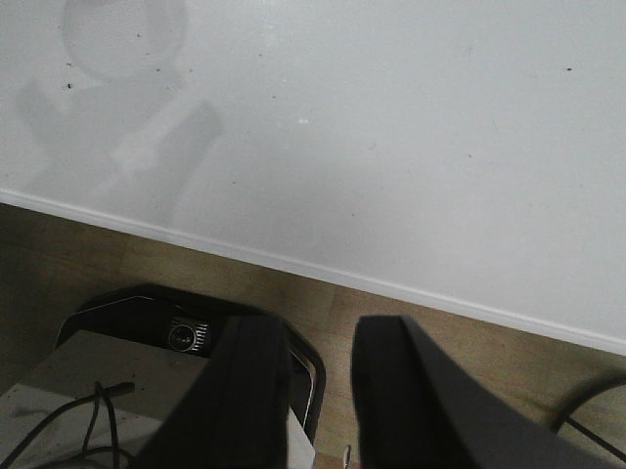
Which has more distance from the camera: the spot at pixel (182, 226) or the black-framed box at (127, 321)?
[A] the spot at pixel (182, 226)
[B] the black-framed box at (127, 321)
B
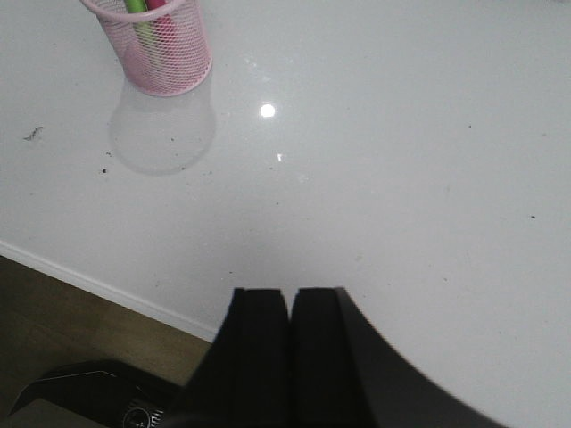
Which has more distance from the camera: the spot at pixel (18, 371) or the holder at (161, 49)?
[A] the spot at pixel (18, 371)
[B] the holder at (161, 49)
A
